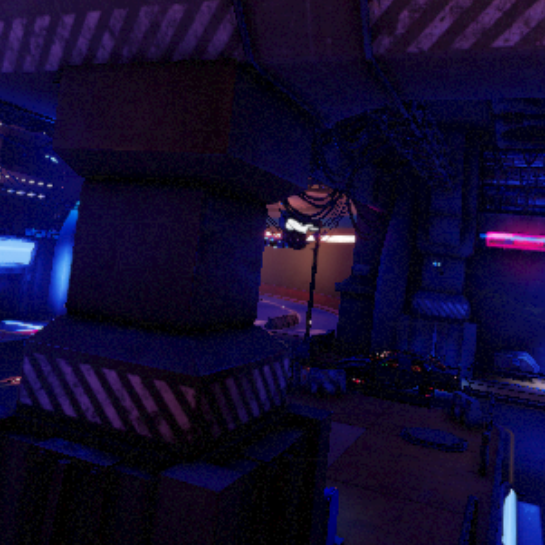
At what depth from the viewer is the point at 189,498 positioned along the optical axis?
628 cm

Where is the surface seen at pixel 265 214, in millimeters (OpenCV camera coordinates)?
(-119, -963, 9223)

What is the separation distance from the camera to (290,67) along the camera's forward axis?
676cm

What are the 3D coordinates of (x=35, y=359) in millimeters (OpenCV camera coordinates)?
(-3149, 1114, 7810)

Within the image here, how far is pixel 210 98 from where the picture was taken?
6.86m

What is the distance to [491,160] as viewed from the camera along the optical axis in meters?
30.7

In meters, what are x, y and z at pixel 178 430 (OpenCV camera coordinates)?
(-1.10, 1.79, 6.95)

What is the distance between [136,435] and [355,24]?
536cm

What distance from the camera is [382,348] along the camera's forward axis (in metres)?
32.0

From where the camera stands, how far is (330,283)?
69131 millimetres

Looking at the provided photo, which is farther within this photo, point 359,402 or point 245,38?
point 359,402

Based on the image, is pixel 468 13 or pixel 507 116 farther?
pixel 507 116

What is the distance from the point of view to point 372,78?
6860 millimetres

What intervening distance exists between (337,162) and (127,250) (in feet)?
55.6

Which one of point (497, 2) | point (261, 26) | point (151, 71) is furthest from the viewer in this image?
point (151, 71)

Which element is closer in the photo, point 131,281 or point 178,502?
point 178,502

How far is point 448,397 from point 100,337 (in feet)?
70.7

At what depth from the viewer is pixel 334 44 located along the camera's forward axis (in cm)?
618

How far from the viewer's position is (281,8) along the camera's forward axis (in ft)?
20.0

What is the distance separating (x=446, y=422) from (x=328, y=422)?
12738 mm

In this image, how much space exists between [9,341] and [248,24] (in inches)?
994

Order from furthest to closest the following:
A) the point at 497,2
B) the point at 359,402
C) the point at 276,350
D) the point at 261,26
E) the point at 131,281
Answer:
the point at 359,402 > the point at 276,350 > the point at 131,281 > the point at 261,26 > the point at 497,2

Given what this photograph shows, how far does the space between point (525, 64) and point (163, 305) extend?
16.7 ft
